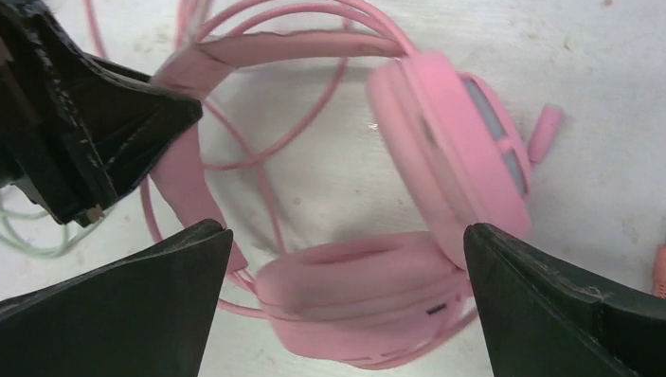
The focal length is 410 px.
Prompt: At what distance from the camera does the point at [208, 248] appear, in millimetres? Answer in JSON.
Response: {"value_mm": 134}

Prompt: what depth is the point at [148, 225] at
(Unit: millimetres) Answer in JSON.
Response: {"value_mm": 329}

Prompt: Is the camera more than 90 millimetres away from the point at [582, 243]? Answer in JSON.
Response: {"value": true}

